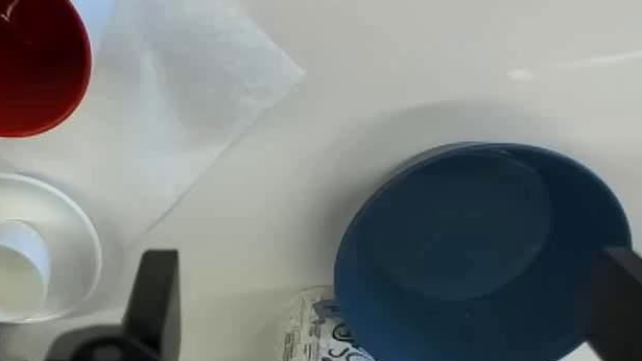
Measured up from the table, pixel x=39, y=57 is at 2 cm.
